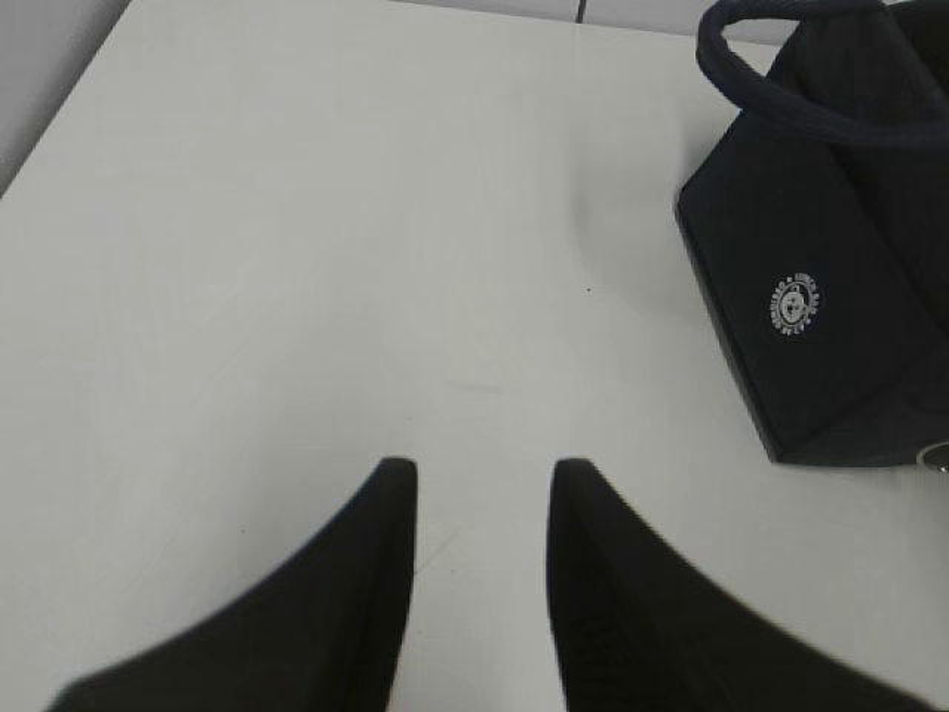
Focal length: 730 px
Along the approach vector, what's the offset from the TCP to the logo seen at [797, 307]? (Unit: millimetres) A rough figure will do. 261
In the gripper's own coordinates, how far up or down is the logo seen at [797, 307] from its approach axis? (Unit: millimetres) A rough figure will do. down 53
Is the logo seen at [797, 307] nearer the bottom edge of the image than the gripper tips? no
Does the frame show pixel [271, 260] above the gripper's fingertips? yes
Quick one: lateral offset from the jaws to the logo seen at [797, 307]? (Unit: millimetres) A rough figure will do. right 164
